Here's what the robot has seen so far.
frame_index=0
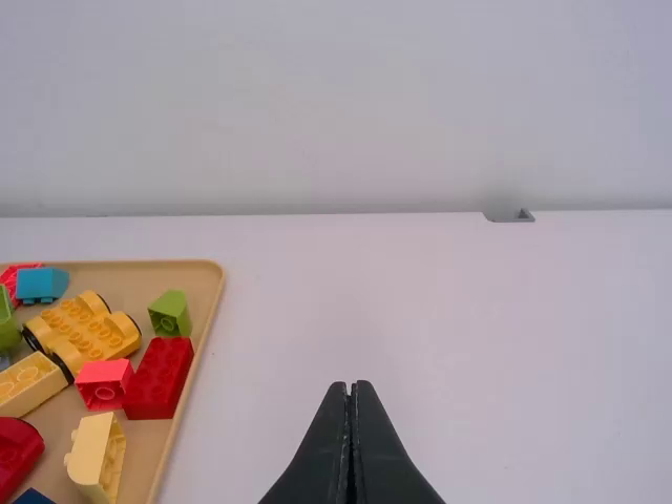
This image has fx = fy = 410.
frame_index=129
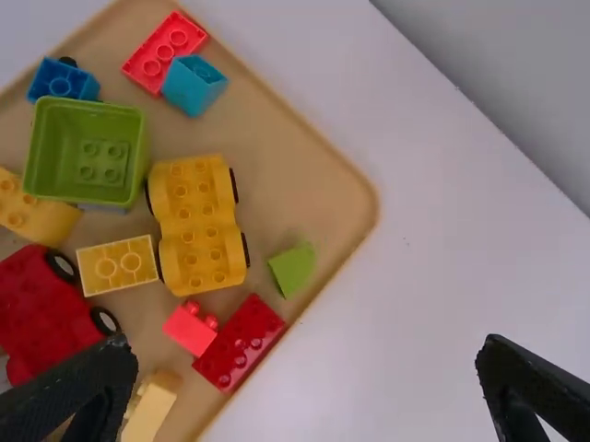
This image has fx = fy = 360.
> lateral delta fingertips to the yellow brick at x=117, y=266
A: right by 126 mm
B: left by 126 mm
B
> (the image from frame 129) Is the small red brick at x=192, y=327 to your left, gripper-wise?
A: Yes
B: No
A
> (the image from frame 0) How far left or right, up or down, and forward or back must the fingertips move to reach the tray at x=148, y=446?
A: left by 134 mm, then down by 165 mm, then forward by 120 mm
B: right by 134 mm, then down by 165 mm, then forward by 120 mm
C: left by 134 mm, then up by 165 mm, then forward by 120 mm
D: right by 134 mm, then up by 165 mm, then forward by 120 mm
A
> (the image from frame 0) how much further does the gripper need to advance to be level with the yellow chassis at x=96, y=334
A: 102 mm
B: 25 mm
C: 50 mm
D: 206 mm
D
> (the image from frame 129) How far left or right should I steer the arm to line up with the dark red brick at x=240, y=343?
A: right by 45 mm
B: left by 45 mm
B
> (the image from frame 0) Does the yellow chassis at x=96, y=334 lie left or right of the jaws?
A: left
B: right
A
